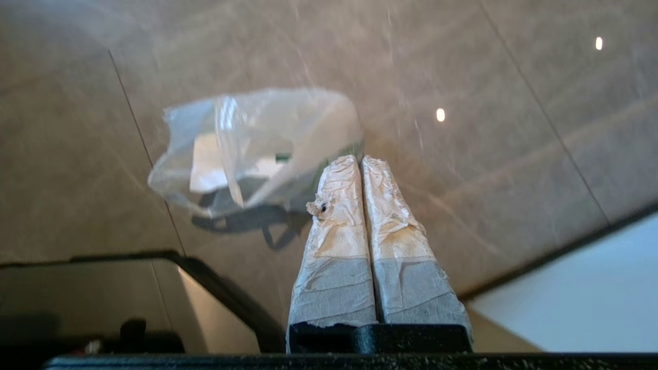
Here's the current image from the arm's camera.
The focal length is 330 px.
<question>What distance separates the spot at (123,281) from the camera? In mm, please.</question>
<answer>Approx. 435 mm</answer>
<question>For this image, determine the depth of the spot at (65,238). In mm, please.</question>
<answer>Approx. 706 mm</answer>
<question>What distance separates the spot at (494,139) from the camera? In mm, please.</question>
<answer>Approx. 714 mm</answer>
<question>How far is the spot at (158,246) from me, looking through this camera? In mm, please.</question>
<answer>Approx. 697 mm</answer>
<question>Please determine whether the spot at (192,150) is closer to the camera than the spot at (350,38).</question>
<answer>Yes</answer>
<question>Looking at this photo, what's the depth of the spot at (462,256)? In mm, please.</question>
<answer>Approx. 682 mm</answer>
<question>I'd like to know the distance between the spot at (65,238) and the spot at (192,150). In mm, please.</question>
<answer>Approx. 419 mm</answer>
